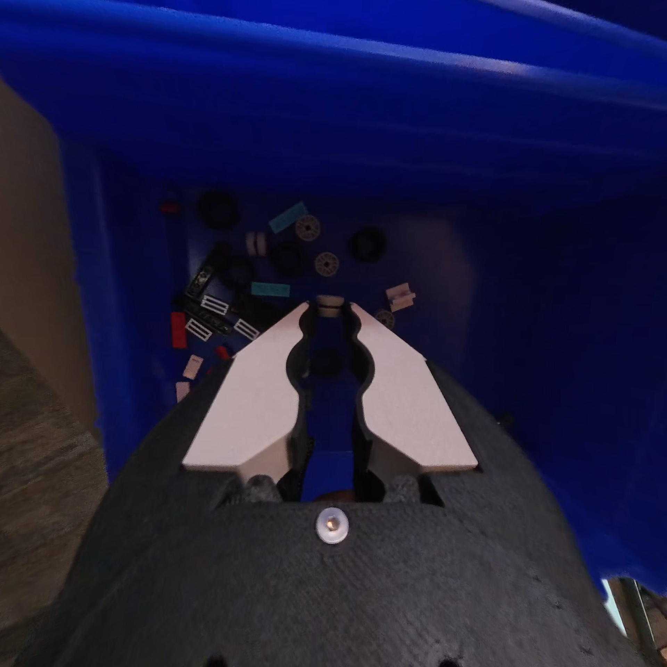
3D distance between pixel [382, 447] and pixel [633, 553]: 0.20 metres
farther from camera (pixel [234, 139] vs pixel [266, 445]): pixel [234, 139]
pixel [633, 553] depth (from camera): 0.15 metres
more distant: pixel [278, 485] or pixel [142, 105]: pixel [278, 485]
depth at pixel [423, 456]: 0.07 metres
pixel [382, 447] camera range: 0.07 metres
line length pixel [423, 456] to pixel [142, 105]: 0.14 metres
